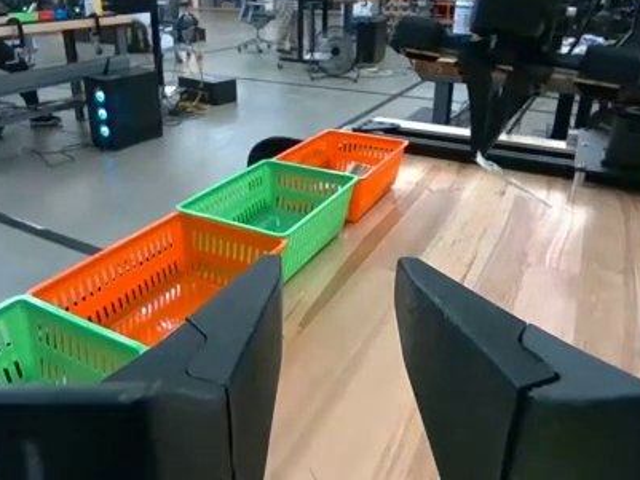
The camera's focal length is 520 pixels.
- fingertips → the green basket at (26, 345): 28.9 centimetres
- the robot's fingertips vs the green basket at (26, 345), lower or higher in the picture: higher
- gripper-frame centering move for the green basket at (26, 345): left by 18.2 centimetres, down by 14.1 centimetres
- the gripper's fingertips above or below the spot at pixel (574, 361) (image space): above
